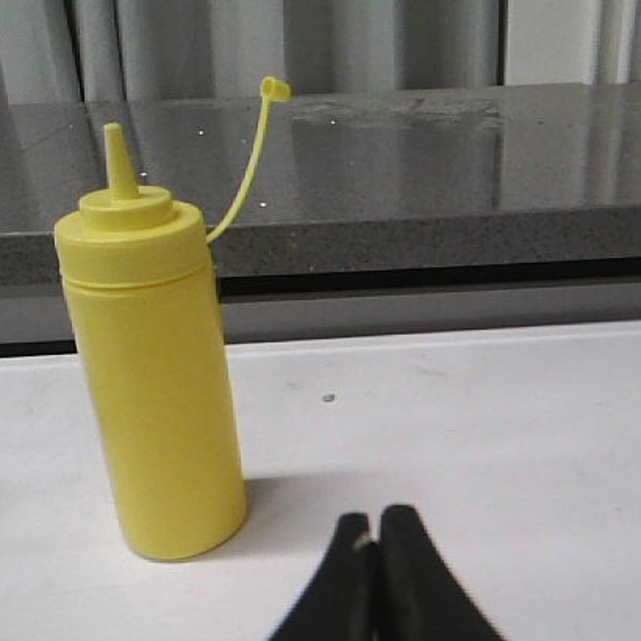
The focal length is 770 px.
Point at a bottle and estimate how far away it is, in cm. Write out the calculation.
Pixel: (133, 246)
Edges: (81, 354), (220, 326)
Apparent span = sqrt((220 - 81)^2 + (354 - 326)^2) = 142 px
Actual span: about 5.9 cm
Distance from the camera = focal length * actual span / apparent span = 770 * 5.9 / 142 = 32.0 cm
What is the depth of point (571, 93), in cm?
102.8
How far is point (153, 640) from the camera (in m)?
0.34
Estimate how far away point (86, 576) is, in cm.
37.6
